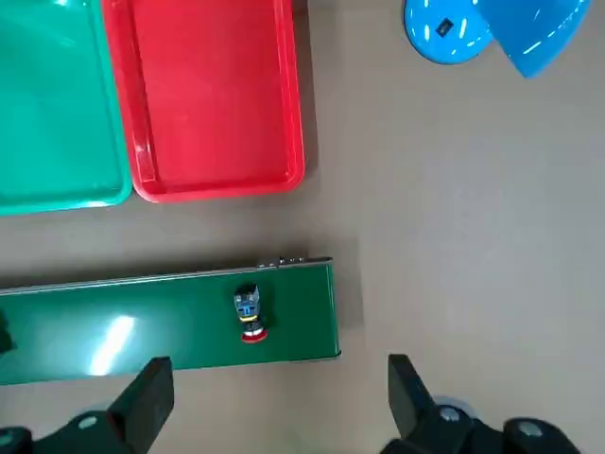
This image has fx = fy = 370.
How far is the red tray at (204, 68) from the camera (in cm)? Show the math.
Actual size ~ 26.0 cm
Edges: (120, 102), (297, 87)
Apparent size = sqrt((297 - 120)**2 + (102 - 87)**2) = 178 px
Depth = focal length * actual size / apparent size = 370 * 26.0 / 178 = 54.0 cm
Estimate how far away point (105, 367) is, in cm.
57.3
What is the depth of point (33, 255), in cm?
60.9
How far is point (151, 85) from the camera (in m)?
0.551
